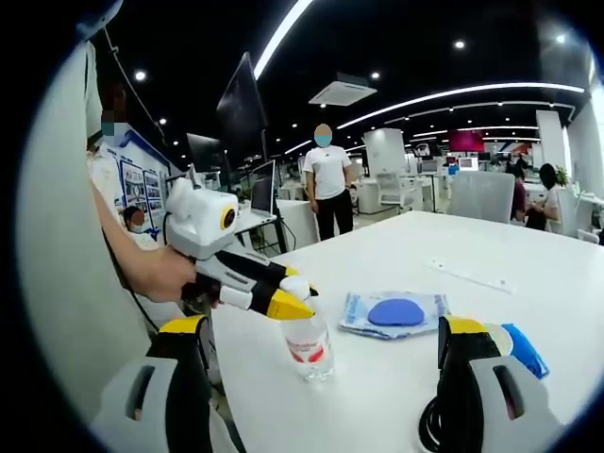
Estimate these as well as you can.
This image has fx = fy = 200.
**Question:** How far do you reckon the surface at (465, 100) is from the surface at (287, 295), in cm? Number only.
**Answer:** 528.7

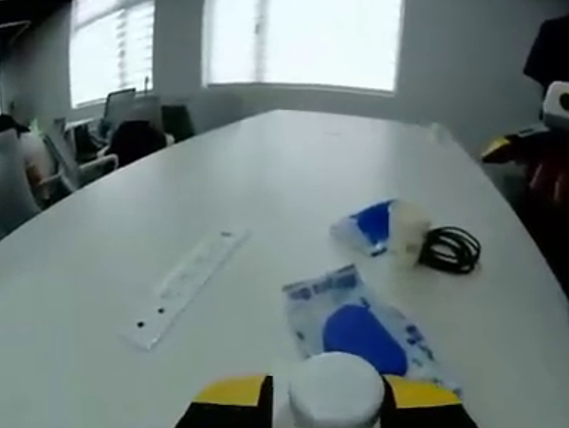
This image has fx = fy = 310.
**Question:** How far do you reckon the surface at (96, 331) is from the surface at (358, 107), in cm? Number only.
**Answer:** 225.4

